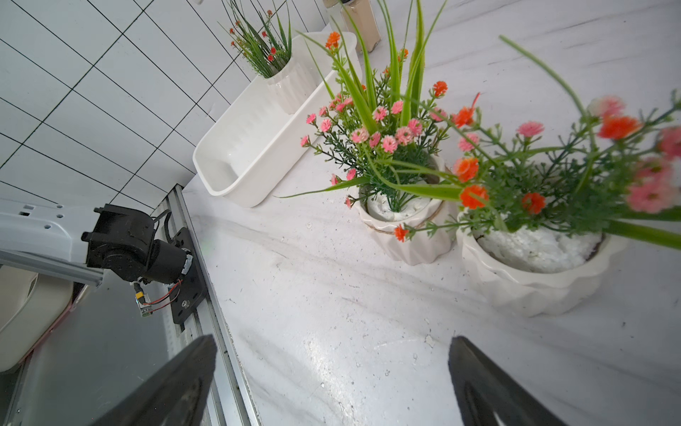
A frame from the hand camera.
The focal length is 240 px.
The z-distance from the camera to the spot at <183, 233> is 50 centimeters.
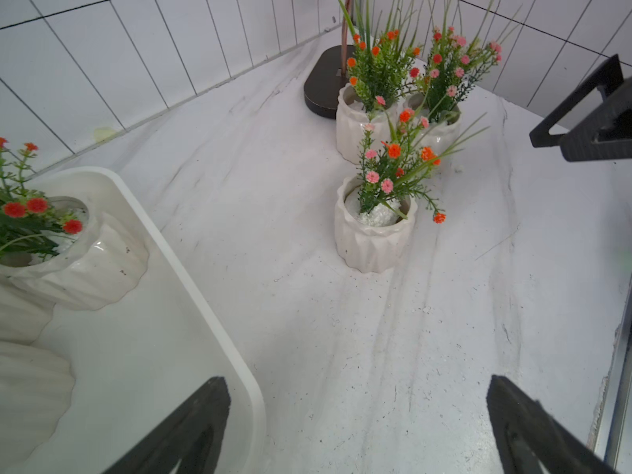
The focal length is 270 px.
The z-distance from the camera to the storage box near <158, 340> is 29 centimeters.
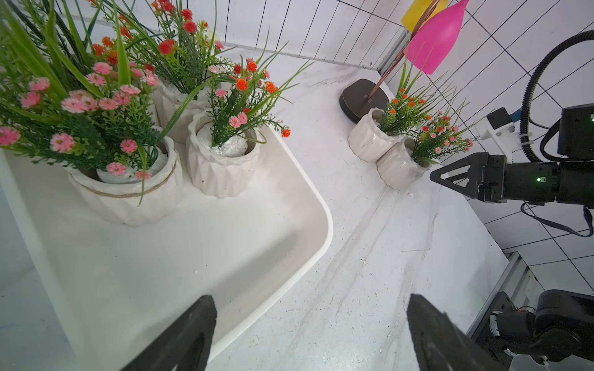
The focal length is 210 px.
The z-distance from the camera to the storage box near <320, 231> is 28 centimeters.
